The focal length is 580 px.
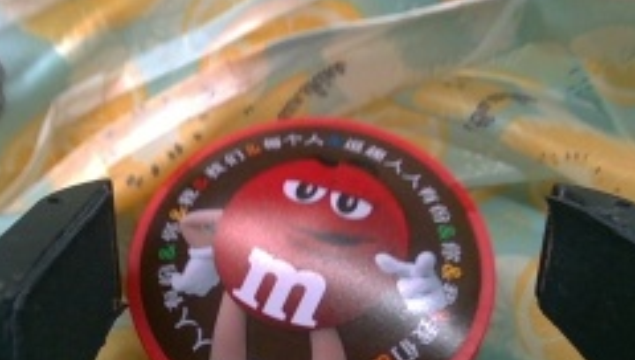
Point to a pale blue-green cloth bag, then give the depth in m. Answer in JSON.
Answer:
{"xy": [564, 59], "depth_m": 0.143}

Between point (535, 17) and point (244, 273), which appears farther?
point (535, 17)

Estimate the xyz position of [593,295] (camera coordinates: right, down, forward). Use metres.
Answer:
(0.039, 0.016, 0.085)

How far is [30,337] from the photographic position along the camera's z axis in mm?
64

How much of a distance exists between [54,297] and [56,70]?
6.9 cm

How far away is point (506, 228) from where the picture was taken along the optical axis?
18.5 cm

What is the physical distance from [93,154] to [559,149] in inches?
4.63

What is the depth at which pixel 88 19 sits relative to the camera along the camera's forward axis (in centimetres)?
12.6

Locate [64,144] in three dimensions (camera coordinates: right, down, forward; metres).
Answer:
(-0.055, -0.008, 0.121)

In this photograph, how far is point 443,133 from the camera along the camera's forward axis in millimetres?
161

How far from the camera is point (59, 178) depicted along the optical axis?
0.363ft

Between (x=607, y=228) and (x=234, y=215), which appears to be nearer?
(x=607, y=228)

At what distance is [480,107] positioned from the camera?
0.508 ft

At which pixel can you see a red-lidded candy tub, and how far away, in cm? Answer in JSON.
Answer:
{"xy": [310, 289], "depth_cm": 9.4}

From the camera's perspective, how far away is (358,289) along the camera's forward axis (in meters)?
0.094

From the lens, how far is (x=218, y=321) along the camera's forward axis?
92 millimetres

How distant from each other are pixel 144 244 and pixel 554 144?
112 millimetres

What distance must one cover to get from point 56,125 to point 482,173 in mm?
114

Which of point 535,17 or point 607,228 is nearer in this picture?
point 607,228
